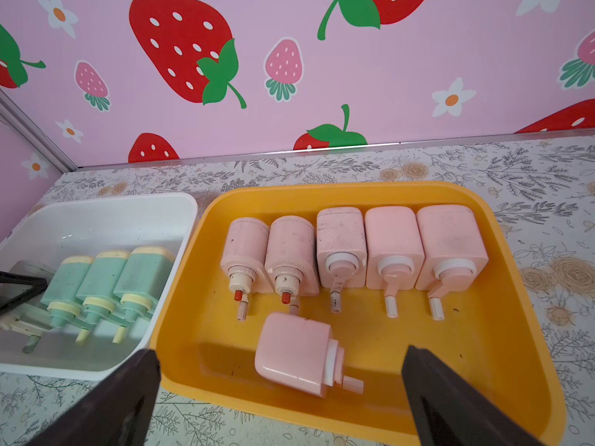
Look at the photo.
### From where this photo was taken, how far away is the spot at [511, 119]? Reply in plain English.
The camera sees the spot at [511, 119] at a depth of 18.2in.

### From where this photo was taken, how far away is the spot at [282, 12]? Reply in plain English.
The camera sees the spot at [282, 12] at a depth of 15.0in.

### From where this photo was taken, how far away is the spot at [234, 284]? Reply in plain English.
The camera sees the spot at [234, 284] at a depth of 11.2in.

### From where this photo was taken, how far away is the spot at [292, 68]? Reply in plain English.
The camera sees the spot at [292, 68] at a depth of 17.3in.

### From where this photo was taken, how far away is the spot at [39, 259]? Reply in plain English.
The camera sees the spot at [39, 259] at a depth of 17.7in.

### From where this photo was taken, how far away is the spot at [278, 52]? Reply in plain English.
The camera sees the spot at [278, 52] at a depth of 16.6in.

